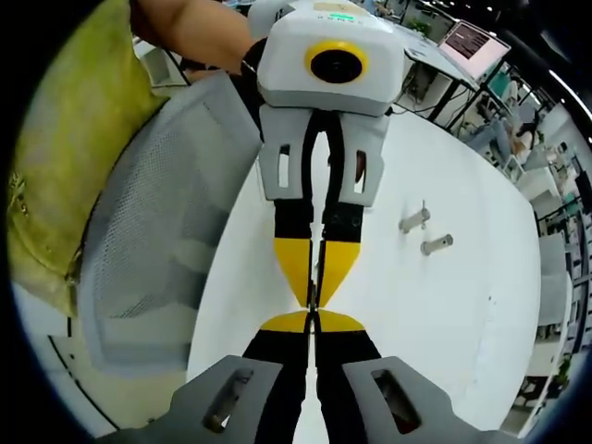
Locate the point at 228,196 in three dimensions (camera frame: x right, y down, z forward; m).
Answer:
(-0.138, -0.050, 0.327)

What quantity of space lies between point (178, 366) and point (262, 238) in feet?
0.817

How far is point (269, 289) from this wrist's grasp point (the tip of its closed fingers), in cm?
14.4

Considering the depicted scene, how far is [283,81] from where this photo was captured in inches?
3.17

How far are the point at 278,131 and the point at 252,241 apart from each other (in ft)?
0.641

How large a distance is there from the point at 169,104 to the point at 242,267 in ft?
0.821

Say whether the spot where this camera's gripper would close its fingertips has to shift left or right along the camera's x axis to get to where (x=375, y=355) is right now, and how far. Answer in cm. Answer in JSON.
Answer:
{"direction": "right", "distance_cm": 2.4}

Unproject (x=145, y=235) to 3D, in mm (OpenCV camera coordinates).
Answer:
(-198, 13, 180)

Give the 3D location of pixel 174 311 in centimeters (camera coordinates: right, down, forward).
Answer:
(-19.6, 12.9, 22.1)

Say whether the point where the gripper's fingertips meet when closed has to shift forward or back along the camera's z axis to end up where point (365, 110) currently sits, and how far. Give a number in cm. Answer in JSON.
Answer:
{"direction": "back", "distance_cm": 2.6}

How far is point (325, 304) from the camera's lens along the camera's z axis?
11.6cm

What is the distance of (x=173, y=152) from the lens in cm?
19.7

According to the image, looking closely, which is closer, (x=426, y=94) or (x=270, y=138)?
(x=270, y=138)

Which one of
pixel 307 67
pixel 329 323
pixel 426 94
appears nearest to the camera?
pixel 307 67

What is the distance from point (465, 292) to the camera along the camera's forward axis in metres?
0.286

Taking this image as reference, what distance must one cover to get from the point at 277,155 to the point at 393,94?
0.250 ft

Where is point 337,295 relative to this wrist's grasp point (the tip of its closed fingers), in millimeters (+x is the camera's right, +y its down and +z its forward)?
(40, 39, 138)

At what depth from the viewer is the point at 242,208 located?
0.952ft

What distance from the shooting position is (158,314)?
0.193 metres

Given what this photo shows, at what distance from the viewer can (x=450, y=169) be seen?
0.391 metres

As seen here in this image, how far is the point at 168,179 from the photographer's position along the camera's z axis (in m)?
0.203

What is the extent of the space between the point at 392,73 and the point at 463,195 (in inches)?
18.12

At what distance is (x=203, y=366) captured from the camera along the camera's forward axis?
20.0 centimetres

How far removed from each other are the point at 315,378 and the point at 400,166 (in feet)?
1.358

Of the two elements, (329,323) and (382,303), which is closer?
(329,323)

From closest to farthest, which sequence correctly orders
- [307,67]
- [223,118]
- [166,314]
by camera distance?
[307,67] < [166,314] < [223,118]

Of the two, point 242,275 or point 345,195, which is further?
point 242,275
